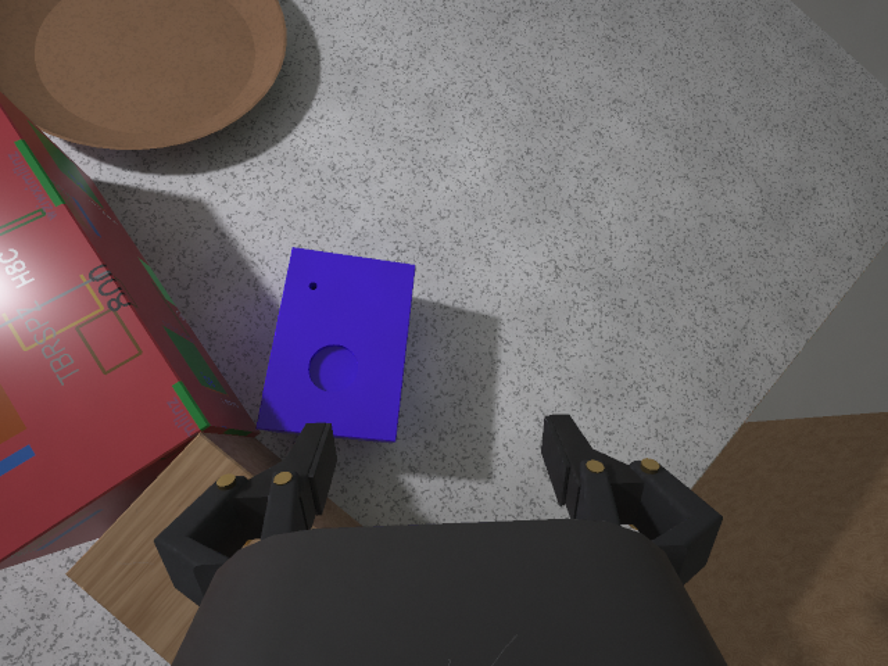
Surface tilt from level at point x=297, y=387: 0 degrees
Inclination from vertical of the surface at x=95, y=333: 90 degrees
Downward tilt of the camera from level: 72 degrees
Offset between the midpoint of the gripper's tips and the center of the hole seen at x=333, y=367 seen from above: 0.056 metres
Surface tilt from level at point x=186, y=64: 0 degrees
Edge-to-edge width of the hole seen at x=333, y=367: 0.024 metres
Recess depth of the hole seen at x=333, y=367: 0.004 metres
